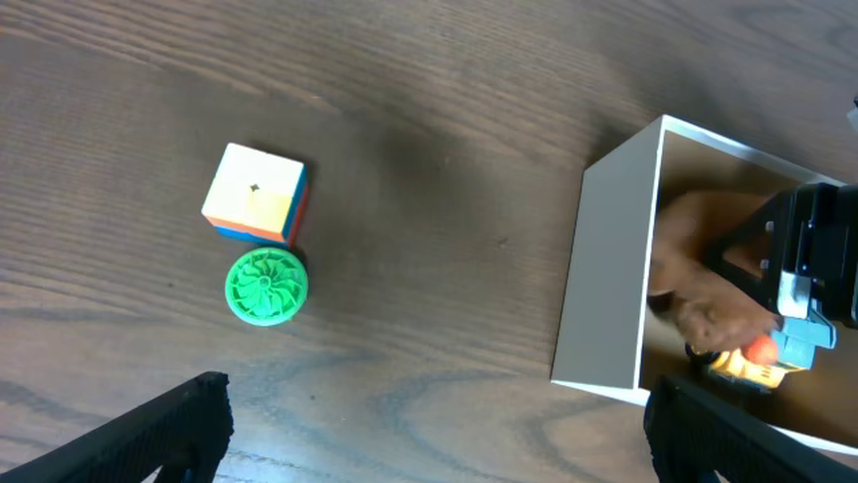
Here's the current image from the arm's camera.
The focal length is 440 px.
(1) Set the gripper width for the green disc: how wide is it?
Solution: 5.1 centimeters.
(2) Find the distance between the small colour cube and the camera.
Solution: 27.1 centimeters.
